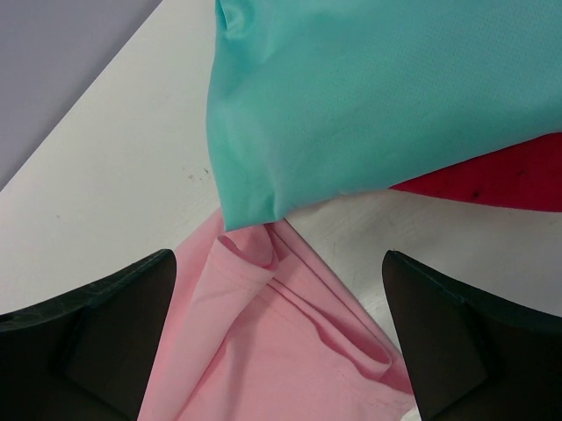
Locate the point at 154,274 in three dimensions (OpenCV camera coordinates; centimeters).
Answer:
(-4.6, 2.4, 12.7)

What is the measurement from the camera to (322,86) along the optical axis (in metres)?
0.17

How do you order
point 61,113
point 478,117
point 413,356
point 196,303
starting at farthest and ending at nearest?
point 61,113 > point 196,303 > point 478,117 > point 413,356

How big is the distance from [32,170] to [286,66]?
35.6cm

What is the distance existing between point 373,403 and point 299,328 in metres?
0.07

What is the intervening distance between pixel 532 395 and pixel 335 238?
0.18 m

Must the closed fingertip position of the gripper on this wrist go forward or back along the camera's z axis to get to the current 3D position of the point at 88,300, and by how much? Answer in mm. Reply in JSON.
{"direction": "back", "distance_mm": 60}

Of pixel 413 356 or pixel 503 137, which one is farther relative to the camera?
pixel 503 137

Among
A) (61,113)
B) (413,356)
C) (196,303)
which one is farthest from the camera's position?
(61,113)

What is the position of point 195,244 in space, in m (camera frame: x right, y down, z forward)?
(-0.070, 0.029, 0.290)

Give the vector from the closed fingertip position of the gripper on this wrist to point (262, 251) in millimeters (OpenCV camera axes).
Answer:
(-9, 11, 92)

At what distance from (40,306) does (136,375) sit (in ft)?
0.13

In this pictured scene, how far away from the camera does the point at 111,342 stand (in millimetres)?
95

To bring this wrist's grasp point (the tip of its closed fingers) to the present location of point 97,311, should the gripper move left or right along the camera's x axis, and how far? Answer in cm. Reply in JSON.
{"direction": "left", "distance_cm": 4.4}

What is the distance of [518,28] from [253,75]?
130 millimetres

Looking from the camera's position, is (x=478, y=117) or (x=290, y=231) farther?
(x=290, y=231)

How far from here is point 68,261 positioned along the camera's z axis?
356mm

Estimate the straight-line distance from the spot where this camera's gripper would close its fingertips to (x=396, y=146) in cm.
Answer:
7.3

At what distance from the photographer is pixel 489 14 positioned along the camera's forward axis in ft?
0.45

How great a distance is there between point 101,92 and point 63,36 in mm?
57

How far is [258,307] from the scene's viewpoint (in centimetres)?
26.1

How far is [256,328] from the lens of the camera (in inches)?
10.25

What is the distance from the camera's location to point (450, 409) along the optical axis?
8.9cm

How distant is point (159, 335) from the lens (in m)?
0.13

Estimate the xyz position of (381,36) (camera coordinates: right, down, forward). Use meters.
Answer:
(0.047, -0.079, 0.157)

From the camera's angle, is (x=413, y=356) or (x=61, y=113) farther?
(x=61, y=113)

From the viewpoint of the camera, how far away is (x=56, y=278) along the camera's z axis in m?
0.36
